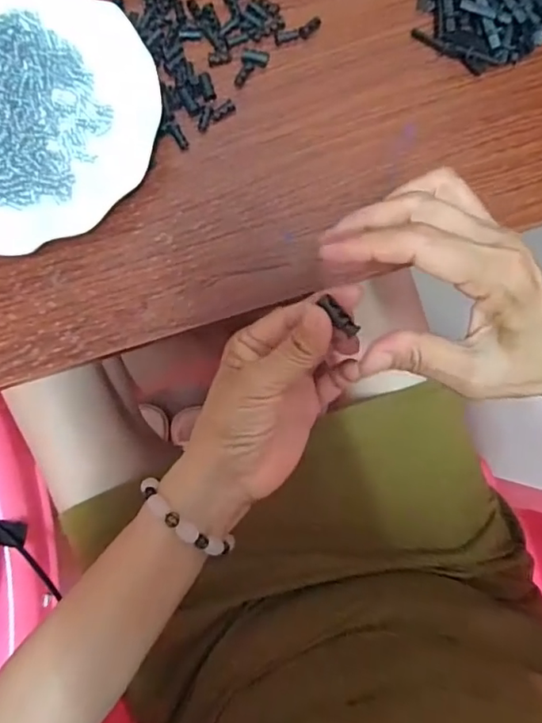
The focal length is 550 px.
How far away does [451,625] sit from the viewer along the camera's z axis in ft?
1.252

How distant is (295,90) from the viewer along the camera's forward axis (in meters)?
0.379

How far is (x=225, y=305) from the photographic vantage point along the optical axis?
0.363 metres

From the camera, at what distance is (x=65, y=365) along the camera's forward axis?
1.161ft

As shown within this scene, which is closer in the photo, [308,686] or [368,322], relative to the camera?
[308,686]

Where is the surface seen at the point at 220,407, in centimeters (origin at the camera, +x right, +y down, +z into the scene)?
(-2.7, 2.4, 28.9)

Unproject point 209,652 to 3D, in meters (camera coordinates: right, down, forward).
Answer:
(-0.049, 0.221, 0.423)

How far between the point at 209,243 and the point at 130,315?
0.071 metres

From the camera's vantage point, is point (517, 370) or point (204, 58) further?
point (204, 58)

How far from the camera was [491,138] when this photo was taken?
1.262 feet

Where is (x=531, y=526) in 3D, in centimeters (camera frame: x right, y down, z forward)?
(25.7, 16.3, 57.5)

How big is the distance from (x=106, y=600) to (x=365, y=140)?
328 mm

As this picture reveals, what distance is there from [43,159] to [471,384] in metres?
0.298

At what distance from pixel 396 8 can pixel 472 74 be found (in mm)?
71

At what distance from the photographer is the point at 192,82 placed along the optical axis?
372 mm

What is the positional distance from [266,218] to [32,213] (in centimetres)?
15.4

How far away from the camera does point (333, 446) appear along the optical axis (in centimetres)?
45.2

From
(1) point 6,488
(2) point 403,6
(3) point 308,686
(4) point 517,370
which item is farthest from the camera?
(1) point 6,488

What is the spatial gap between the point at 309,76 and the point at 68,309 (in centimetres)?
23.0

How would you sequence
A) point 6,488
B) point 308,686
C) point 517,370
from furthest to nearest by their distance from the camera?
1. point 6,488
2. point 308,686
3. point 517,370

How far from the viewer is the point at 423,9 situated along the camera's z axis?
0.391 m

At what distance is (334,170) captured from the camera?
0.374 m

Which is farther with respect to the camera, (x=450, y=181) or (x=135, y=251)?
(x=135, y=251)
